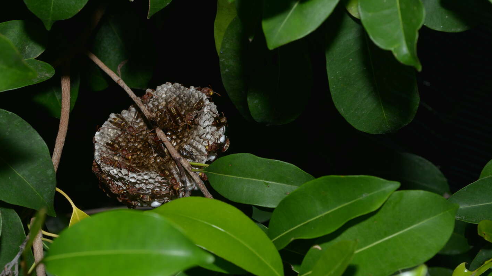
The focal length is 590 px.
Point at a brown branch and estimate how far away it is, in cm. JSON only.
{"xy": [157, 130], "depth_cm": 38.9}
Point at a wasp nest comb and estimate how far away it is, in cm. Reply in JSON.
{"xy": [148, 155], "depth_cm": 42.2}
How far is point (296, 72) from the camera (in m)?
0.369
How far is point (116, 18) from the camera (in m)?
0.441
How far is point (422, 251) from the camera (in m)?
0.280
